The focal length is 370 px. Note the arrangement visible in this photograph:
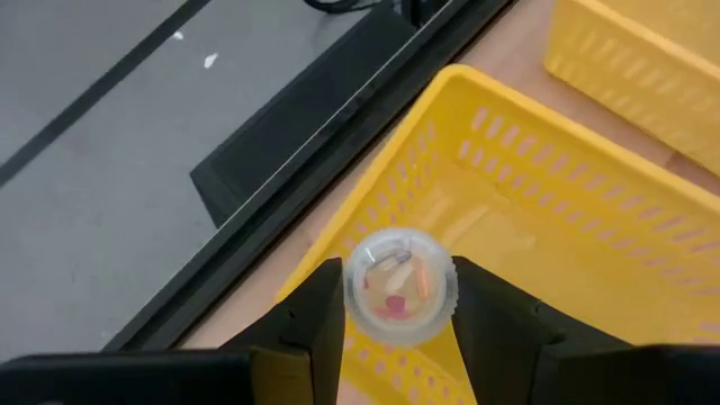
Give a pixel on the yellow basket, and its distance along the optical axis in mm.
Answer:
(585,225), 154 mm

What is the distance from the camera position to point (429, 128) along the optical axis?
14.3 centimetres

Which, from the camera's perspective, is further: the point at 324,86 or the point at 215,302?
the point at 324,86

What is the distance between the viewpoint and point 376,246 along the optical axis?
0.303 ft

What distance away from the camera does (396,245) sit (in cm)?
9.1

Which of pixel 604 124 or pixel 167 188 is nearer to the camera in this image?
pixel 604 124

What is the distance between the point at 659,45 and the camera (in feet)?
0.419

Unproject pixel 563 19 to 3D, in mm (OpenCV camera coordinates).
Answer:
(83, -77, 149)

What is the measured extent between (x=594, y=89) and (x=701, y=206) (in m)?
0.078

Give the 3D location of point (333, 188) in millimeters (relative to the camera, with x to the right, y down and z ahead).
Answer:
(-14, -8, 173)

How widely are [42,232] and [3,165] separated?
0.279m

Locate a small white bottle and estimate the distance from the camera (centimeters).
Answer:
[401,285], 9.0 centimeters

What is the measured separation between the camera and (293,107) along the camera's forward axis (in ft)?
1.848

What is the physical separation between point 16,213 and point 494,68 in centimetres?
140.4

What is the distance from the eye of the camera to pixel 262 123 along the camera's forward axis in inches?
22.22

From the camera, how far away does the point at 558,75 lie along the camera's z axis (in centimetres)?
18.1

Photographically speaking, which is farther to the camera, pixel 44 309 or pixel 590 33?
pixel 44 309

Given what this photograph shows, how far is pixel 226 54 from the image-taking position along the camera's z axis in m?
1.114

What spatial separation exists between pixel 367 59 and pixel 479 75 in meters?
0.473
